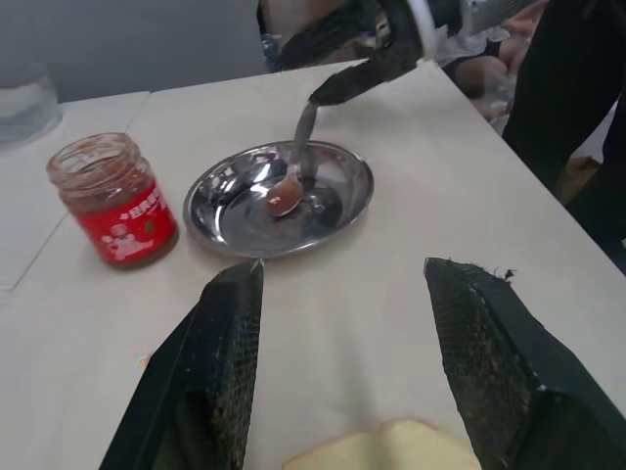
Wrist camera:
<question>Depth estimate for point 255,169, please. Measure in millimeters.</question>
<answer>328</answer>
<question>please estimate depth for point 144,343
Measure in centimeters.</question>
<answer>23.0</answer>
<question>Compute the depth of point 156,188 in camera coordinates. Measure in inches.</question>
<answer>10.6</answer>
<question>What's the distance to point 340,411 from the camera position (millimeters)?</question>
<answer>183</answer>
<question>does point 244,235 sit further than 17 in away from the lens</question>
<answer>no</answer>
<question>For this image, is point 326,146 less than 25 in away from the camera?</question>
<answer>yes</answer>
